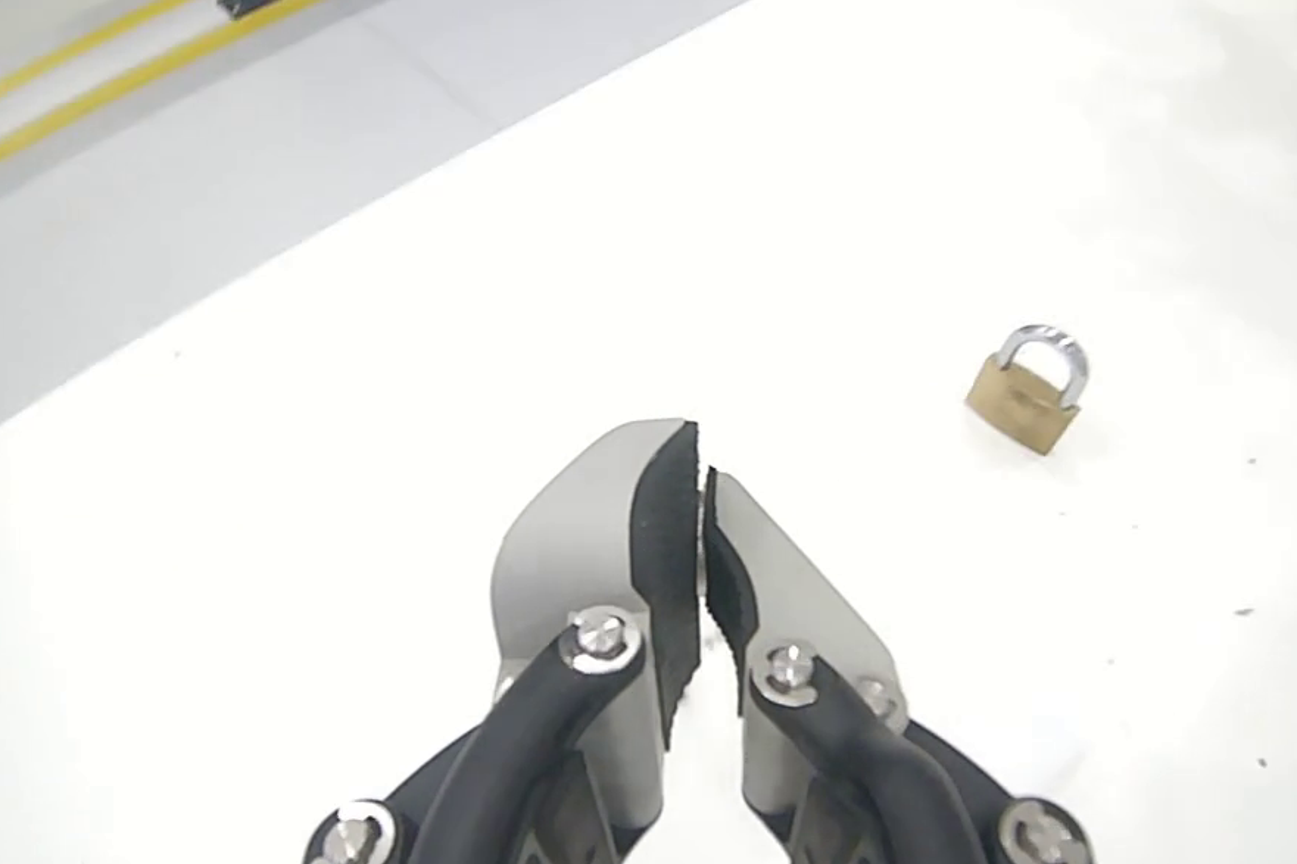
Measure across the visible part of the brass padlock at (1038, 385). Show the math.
True size ≈ 4.5 cm
Opposite edges: (990, 354), (1079, 412)
Size in pixels = √((1079 − 990)² + (412 − 354)²) = 106 px
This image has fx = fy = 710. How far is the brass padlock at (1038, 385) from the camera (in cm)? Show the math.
Depth = focal length × true size / size in pixels = 710 × 4.5 / 106 = 30.1 cm
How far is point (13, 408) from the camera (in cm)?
111.8
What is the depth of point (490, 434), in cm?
33.6
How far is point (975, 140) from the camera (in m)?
0.42
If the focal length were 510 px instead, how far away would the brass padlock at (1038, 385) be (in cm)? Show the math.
Depth = focal length × true size / size in pixels = 510 × 4.5 / 106 = 21.7 cm
